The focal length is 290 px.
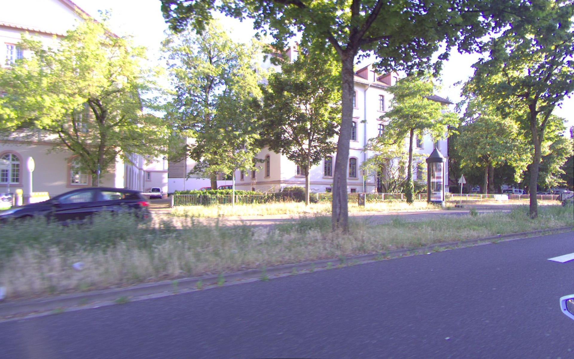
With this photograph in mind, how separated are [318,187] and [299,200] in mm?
9894

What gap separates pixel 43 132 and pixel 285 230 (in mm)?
18050

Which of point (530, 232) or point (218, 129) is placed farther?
point (218, 129)

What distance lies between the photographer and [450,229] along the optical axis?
817 cm

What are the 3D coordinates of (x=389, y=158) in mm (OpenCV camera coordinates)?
(12342, -2733, 36390)

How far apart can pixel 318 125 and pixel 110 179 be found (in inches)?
657

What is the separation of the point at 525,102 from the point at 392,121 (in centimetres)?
1217

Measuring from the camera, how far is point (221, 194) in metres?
23.9

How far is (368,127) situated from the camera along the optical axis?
115ft

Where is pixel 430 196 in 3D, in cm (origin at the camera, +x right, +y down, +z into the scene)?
(1309, 134, 2733)

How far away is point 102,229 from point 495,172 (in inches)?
2145

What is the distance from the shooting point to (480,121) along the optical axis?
35314 mm

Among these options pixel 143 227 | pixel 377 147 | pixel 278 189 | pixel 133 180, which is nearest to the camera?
pixel 143 227

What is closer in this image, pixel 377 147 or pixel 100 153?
pixel 100 153

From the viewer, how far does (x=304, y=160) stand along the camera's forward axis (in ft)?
69.1

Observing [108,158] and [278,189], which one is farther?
[278,189]

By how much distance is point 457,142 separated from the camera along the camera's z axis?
37909 millimetres

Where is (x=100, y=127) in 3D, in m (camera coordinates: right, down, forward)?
(-12.11, -3.31, 18.86)

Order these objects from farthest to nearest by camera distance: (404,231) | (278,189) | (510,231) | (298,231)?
(278,189), (510,231), (404,231), (298,231)

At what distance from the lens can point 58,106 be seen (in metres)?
15.7

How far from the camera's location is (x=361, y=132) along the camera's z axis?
3510 centimetres

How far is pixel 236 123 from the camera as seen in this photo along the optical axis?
17.4 metres

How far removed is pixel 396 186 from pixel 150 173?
131 ft
